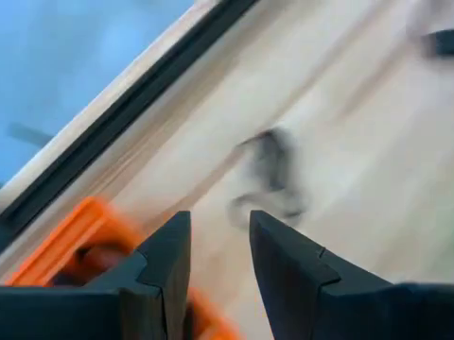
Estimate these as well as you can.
**Question:** Seen from my wrist camera, is the orange basket @ 94,227 above or below my line, and how far in mm?
**Answer:** Down: 77 mm.

**Question:** Sideways distance, fingertips to the orange basket @ 94,227 in mm?
**Answer:** Left: 97 mm.

**Question:** How far from the camera would you say the orange basket @ 94,227 is in mm?
**Answer:** 261 mm.

